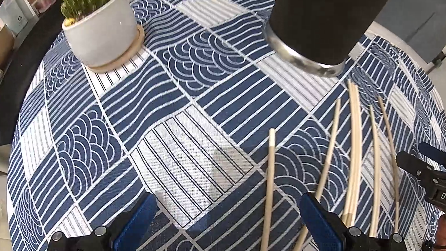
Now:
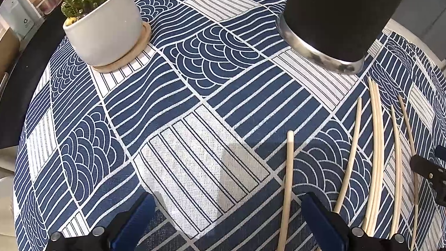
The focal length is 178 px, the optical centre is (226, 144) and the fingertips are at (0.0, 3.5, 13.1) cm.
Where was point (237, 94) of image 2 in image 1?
[224, 95]
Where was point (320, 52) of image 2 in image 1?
[302, 56]
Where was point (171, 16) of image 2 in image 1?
[163, 20]
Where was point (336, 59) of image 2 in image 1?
[318, 63]
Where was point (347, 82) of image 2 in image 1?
[326, 84]
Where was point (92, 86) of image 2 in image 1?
[87, 86]
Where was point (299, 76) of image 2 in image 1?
[281, 79]
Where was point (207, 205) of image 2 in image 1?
[197, 195]
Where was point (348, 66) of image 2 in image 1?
[329, 69]
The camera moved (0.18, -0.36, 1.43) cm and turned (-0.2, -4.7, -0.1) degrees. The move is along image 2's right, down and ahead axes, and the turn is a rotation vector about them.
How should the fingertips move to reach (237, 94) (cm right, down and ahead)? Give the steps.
In image 1: (224, 95)
Lens distortion: small
With the camera's turn undone = (224, 95) rotated by (0.2, 4.7, 0.1) degrees = (239, 94)
Parallax in x = 239 - 237 = 2 px, too small to triangulate
Depth by eye ≈ 13.6 cm
Right of the camera = (x - centre x) * depth / focal length = (237 - 226) * 13.6 / 178 = 0.8 cm
Down from the camera = (y - centre y) * depth / focal length = (94 - 144) * 13.6 / 178 = -3.8 cm
From the fingertips = (right, down, depth) - fingertips = (0.8, -3.8, 13.6) - (0.0, 3.5, 13.1) = (0.8, -7.3, 0.5) cm
If I closed now, would that point be between the fingertips? no
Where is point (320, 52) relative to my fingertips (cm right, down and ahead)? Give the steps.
In image 1: (302, 56)
Lens distortion: too large to triangulate
Depth by eye ≈ 14.1 cm
Right of the camera ≈ 9.2 cm
Down from the camera ≈ -9.1 cm
From the fingertips = (right, down, depth) - fingertips = (9.2, -9.1, 14.1) - (0.0, 3.5, 13.1) = (9.2, -12.6, 1.0) cm
If I closed now, would that point be between the fingertips? no
